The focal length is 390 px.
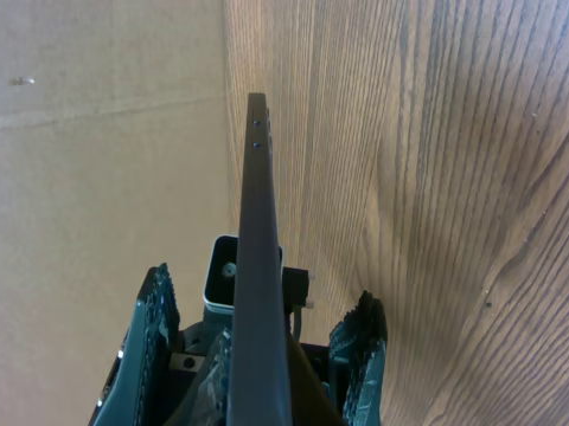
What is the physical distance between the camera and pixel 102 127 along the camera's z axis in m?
0.426

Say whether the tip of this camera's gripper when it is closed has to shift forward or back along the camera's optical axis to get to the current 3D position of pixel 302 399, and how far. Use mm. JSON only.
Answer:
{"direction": "back", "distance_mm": 33}

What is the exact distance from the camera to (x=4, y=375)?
1.555 ft

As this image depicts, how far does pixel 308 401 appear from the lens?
0.061 metres

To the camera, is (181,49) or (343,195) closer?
(343,195)

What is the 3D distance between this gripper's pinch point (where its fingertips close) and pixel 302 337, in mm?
490

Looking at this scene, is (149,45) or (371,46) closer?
(371,46)

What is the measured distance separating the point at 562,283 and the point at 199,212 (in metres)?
0.440

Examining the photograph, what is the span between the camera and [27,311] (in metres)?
0.461

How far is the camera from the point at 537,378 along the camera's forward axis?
29.3 cm

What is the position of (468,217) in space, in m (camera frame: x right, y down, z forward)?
(0.138, 0.003, 0.294)

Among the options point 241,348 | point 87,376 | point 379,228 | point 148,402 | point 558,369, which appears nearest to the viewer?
point 241,348

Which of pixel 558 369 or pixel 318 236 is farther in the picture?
pixel 318 236

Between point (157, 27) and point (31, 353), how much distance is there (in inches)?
17.26

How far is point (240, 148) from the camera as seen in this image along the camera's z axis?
0.526 meters

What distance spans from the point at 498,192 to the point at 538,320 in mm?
96

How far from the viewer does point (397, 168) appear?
13.02 inches

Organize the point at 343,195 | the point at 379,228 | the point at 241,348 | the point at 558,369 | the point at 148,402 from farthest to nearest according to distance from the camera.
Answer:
the point at 343,195 → the point at 379,228 → the point at 558,369 → the point at 148,402 → the point at 241,348

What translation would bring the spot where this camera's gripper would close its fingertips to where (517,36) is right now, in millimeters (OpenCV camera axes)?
(142, -139, 136)

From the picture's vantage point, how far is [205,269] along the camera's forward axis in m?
0.626

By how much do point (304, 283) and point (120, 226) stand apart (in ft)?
1.141

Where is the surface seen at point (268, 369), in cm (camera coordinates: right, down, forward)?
(-0.3, 2.6, 6.3)

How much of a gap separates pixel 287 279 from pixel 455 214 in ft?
0.515

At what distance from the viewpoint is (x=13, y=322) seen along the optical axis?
1.489 ft

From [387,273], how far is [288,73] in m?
0.227

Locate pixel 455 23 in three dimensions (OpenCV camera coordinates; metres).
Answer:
(0.112, -0.125, 0.255)

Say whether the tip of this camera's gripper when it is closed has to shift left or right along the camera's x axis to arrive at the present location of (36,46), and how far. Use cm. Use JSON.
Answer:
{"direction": "left", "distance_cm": 23.4}
